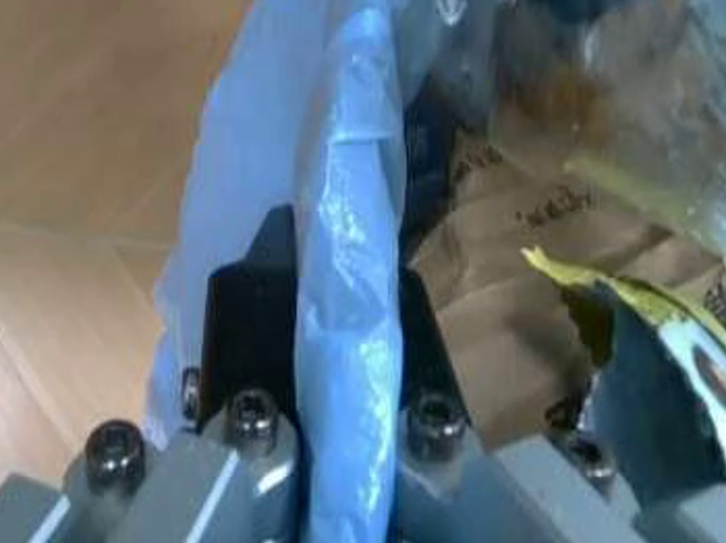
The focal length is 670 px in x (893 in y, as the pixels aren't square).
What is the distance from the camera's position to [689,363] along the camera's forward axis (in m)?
0.130

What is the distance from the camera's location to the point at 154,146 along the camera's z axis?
2.581 ft

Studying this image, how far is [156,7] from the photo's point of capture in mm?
815

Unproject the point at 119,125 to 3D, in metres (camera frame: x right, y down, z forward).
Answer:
(-0.293, -0.132, 0.774)

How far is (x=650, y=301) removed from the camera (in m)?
0.137

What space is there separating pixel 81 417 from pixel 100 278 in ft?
0.393

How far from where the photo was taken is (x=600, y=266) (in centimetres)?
14.8

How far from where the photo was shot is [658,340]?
133 millimetres

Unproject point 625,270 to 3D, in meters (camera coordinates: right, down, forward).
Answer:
(0.051, 0.000, 0.145)

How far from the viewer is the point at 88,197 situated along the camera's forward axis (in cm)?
74.6

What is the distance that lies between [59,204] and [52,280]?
6.8 centimetres

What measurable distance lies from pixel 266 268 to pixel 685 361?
0.075m

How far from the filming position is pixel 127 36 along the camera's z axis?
2.606 ft

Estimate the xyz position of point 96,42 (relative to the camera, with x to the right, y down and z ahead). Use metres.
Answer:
(-0.325, -0.211, 0.778)

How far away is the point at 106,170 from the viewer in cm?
75.9
